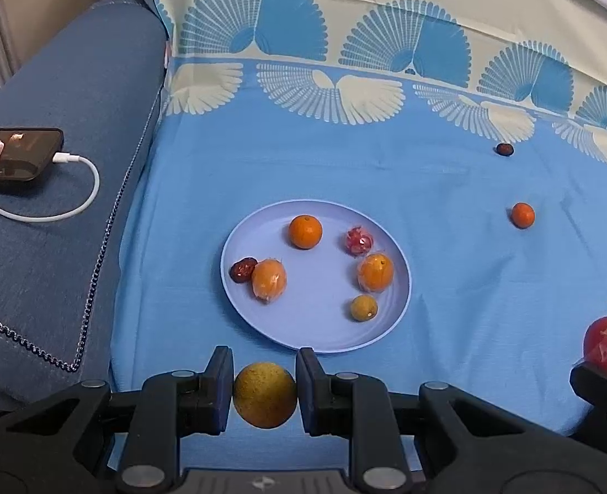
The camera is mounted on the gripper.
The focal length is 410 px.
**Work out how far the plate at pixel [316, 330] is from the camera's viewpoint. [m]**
~0.396m

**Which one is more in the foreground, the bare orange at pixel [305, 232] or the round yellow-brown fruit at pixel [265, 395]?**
the round yellow-brown fruit

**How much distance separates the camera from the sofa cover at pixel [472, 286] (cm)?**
~45.4cm

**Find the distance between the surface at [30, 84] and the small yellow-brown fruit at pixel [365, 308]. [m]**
~0.454m

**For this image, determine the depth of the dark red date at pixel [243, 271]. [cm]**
~40.9cm

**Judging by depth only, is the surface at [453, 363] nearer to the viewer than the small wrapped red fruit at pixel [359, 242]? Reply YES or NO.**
YES

